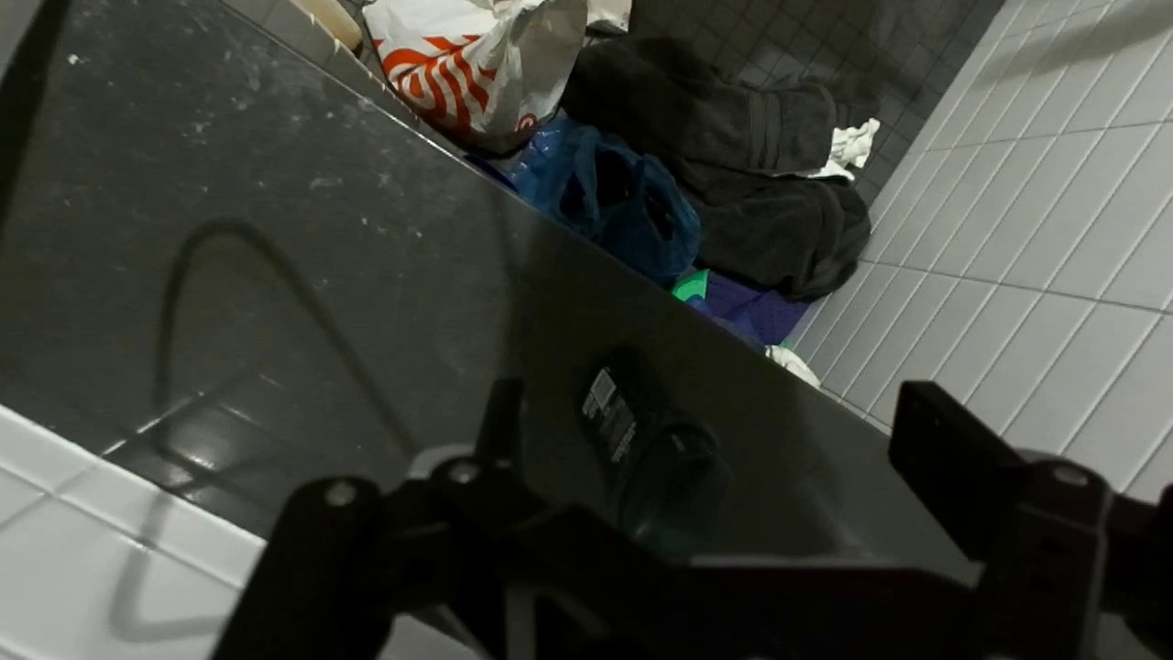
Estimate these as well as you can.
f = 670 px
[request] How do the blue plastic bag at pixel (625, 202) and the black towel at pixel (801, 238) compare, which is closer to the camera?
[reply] Of the two, the blue plastic bag at pixel (625, 202) and the black towel at pixel (801, 238), the one nearest the camera is the blue plastic bag.
